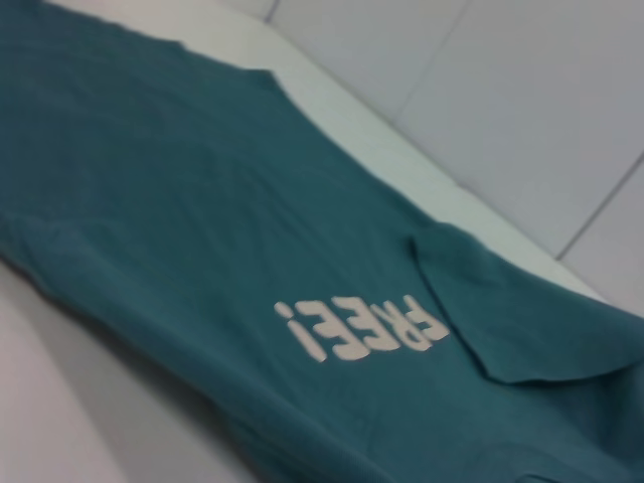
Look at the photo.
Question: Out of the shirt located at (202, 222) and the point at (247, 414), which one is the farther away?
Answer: The shirt located at (202, 222).

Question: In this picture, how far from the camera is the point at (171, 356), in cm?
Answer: 28.1 cm.

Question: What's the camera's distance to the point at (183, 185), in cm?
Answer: 45.0 cm.

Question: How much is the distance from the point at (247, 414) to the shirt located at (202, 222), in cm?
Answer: 17.9 cm.

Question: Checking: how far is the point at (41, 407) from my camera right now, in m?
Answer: 0.233 m.

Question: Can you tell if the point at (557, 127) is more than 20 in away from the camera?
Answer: Yes.

